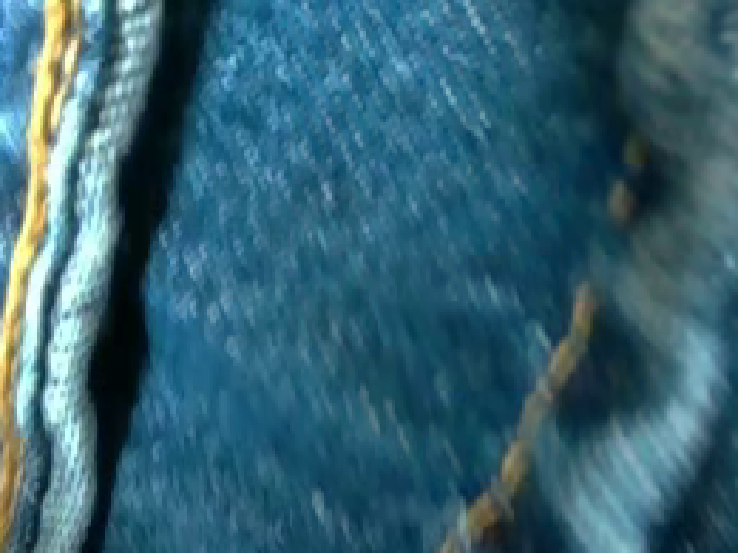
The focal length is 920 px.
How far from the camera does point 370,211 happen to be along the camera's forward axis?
96 mm

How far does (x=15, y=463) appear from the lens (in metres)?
0.093

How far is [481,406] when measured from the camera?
0.313 ft

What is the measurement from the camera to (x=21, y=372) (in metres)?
0.093

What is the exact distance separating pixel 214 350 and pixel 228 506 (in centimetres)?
1.7

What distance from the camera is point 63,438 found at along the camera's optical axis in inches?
3.69

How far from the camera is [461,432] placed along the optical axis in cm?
9.5

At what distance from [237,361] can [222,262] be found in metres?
0.011

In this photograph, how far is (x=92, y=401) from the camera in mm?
95

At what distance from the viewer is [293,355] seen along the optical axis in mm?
96

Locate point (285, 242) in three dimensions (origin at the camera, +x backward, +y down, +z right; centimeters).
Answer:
(-9.6, -0.4, -0.9)

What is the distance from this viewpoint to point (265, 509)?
96mm

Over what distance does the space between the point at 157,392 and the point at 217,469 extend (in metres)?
0.010

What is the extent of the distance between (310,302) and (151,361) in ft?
0.059

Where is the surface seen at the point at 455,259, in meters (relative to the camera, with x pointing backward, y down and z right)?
(-0.095, -0.002, 0.009)

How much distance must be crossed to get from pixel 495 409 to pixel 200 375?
0.101 ft

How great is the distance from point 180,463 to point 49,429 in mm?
14

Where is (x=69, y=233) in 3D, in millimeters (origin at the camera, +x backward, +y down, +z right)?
(-93, -4, -31)
